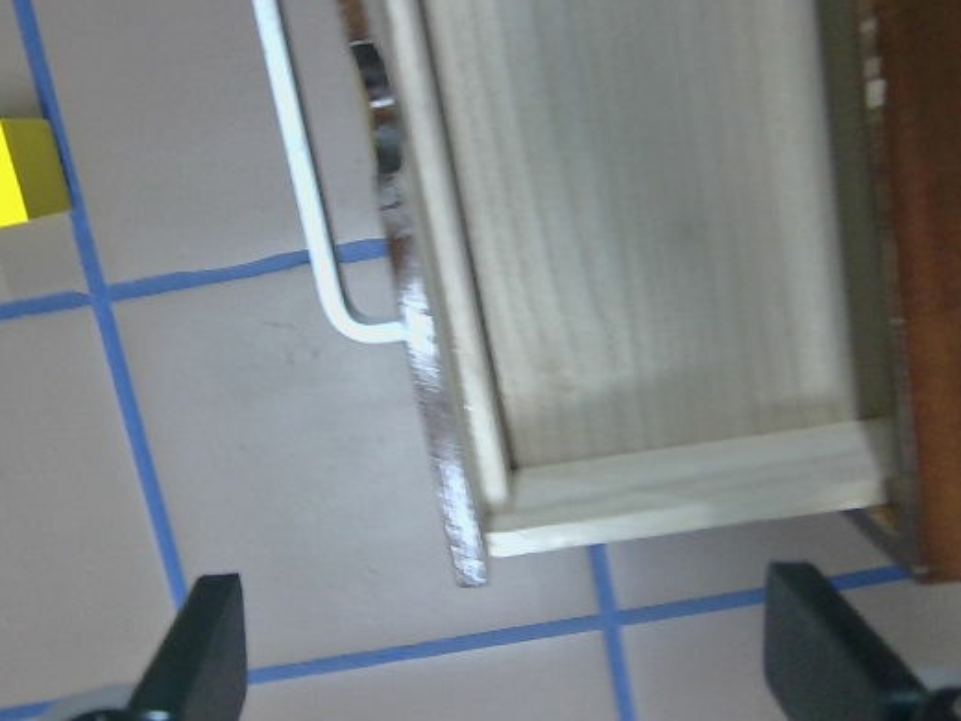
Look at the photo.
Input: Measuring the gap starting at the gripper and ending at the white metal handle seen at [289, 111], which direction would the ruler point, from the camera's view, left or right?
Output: left
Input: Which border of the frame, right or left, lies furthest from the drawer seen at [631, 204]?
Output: left
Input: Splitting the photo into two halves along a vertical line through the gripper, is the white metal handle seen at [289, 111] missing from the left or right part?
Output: right
